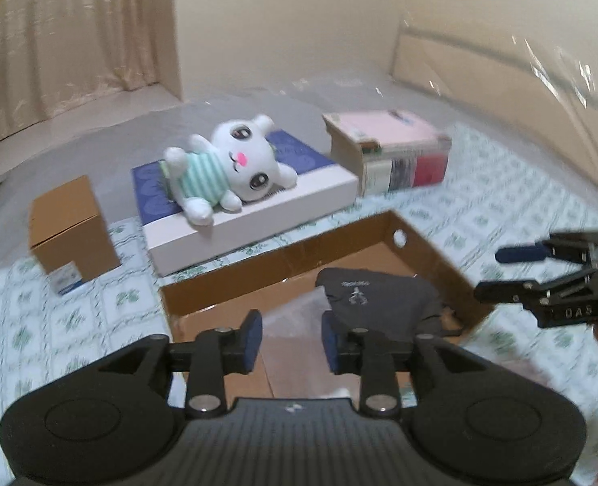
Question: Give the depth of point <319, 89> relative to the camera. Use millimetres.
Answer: 1160 mm.

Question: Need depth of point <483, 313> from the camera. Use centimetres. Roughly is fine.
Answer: 30 cm.

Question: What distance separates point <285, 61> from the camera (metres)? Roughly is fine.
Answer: 1.19 m.

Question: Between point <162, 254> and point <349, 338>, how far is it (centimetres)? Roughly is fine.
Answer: 35 cm.

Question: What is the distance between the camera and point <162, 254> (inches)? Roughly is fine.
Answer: 15 in.

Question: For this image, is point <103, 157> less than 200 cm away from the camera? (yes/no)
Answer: Yes.

